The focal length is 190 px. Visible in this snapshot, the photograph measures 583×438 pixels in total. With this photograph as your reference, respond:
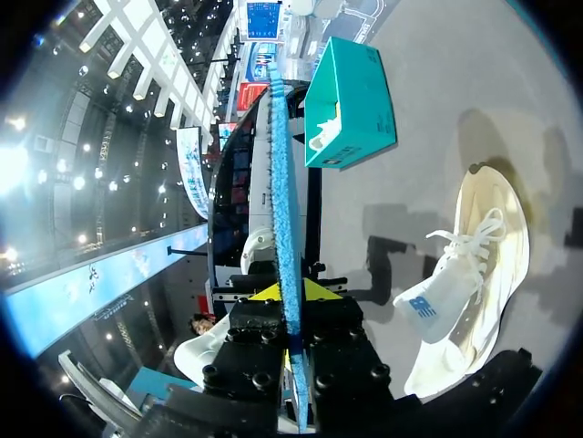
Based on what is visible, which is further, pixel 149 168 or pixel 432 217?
pixel 149 168

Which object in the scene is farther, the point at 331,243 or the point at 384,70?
the point at 331,243

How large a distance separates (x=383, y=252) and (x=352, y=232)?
0.184 metres

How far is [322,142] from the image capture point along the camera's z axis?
559 mm

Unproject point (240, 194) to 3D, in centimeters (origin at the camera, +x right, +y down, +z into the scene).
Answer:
(-79.9, -22.7, 275.7)

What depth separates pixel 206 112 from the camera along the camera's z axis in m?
6.515

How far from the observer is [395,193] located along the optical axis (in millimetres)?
389

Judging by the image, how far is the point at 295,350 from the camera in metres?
0.069

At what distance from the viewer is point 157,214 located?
527.6 cm

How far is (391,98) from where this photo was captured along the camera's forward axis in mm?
363

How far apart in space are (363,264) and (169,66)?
7730mm

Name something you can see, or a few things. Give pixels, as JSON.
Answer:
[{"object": "insole", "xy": [282, 210]}, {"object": "white shoe", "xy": [474, 274]}]

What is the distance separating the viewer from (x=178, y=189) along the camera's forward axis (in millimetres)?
6223

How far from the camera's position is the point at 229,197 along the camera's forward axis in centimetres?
271.0

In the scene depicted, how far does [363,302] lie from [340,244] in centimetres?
27.0

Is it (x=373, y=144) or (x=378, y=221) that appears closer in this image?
(x=373, y=144)

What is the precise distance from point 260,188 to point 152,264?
5.020 meters

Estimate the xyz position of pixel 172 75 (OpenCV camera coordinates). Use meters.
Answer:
(-4.329, -4.752, 4.521)
